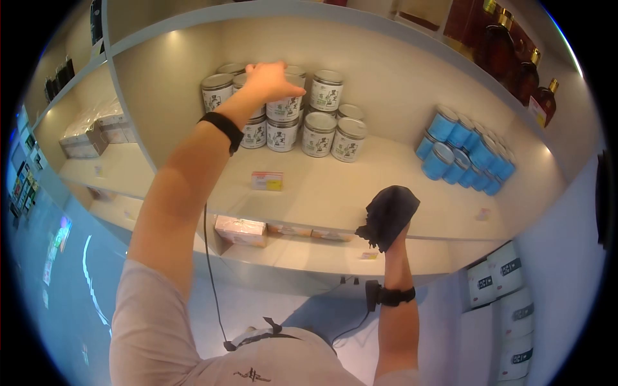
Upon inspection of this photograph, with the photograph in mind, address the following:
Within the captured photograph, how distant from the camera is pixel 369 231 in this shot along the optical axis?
0.389m

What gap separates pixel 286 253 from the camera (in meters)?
0.764

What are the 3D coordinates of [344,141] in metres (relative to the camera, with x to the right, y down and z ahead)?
(0.090, -0.149, 0.483)

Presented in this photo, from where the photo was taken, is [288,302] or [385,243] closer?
[385,243]

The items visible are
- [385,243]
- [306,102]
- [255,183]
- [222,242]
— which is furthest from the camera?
[222,242]

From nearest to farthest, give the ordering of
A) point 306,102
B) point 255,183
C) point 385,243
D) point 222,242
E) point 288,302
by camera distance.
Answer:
point 385,243, point 255,183, point 306,102, point 222,242, point 288,302

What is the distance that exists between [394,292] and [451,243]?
71.4 cm

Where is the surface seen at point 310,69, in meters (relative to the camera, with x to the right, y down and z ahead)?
(0.003, -0.361, 0.461)

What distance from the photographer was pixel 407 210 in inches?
13.51

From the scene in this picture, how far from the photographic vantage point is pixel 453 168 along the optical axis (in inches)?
20.18

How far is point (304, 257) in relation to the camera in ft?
2.502

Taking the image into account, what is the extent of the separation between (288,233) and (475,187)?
75.8cm

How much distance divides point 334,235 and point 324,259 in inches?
4.28

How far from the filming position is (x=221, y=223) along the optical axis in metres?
0.622

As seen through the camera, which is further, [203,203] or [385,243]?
[385,243]

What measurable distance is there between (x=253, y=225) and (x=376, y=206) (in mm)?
413

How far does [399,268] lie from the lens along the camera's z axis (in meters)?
0.356

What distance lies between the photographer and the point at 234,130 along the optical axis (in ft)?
0.874

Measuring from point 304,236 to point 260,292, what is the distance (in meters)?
0.740

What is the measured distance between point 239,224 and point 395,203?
1.605 feet

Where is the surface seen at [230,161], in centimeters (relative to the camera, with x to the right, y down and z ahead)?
(-20.8, -10.4, 48.8)

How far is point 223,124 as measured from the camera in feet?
0.842
